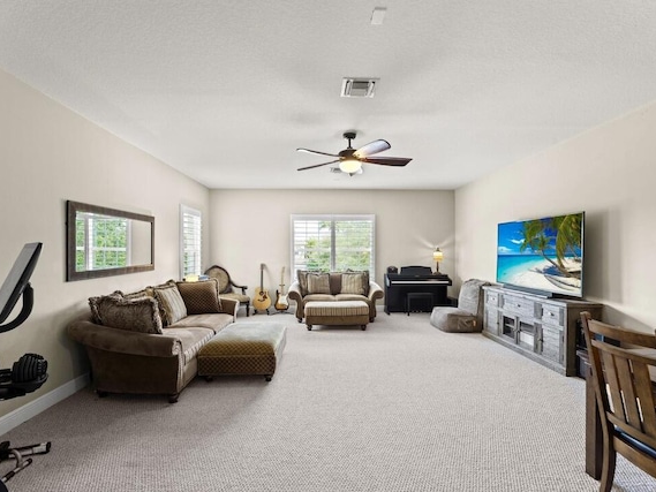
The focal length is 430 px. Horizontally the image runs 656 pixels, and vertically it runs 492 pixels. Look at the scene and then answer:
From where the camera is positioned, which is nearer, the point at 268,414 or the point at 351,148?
the point at 268,414

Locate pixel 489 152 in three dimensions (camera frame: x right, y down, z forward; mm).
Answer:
(1995, -1154, 5267)

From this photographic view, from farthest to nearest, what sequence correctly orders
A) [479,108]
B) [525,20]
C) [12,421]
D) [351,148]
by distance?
1. [351,148]
2. [479,108]
3. [12,421]
4. [525,20]

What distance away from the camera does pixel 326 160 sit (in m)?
5.59

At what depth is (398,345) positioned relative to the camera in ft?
17.9

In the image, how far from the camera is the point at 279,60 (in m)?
2.84

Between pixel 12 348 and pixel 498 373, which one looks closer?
pixel 12 348

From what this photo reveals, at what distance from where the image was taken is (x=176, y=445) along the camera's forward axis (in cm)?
279

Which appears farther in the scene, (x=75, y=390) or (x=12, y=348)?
(x=75, y=390)

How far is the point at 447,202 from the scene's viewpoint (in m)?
8.41

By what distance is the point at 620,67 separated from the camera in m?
2.93

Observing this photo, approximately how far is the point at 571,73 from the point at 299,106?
2.07 m

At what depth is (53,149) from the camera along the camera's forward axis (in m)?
3.49

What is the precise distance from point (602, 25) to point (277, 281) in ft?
21.8

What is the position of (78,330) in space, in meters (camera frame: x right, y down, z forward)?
(-2.04, 0.69, 3.50)

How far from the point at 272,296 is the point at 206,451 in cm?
549

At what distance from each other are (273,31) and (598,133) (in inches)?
136

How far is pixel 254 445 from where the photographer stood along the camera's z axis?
2796mm

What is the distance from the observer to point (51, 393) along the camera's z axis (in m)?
3.43

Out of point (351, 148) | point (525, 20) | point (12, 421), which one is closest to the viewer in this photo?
point (525, 20)

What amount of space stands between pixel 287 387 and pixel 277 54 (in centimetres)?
274

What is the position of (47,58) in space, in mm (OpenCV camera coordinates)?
(-1834, -1230, 2793)

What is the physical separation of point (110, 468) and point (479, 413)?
8.45 ft
